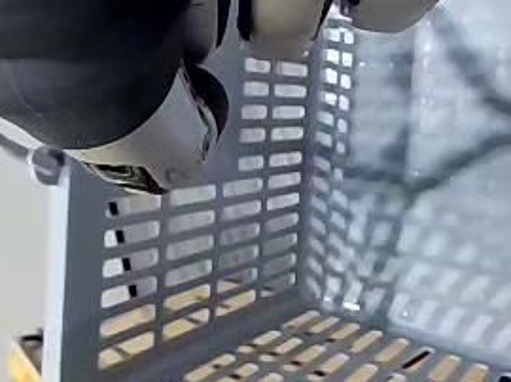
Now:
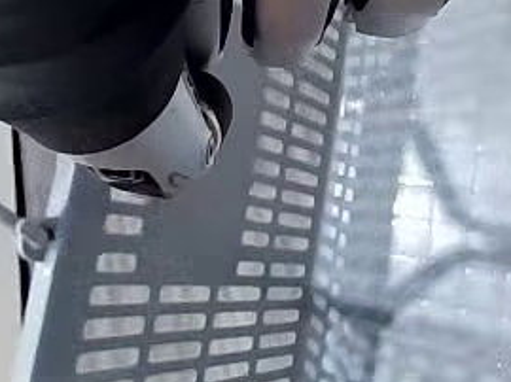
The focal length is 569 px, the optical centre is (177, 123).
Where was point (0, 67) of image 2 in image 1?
on the gripper
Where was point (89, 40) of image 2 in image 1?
on the gripper
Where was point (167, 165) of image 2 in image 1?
on the gripper
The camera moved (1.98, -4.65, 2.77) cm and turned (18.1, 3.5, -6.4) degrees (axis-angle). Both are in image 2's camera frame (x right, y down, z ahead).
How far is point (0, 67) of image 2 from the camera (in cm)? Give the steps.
Same point in image 1: it moves with the camera, so can't triangulate
Depth by eye ≈ 7.3 cm
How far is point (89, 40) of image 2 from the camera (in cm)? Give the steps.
Same point in image 1: it moves with the camera, so can't triangulate
Depth by eye ≈ 7.2 cm
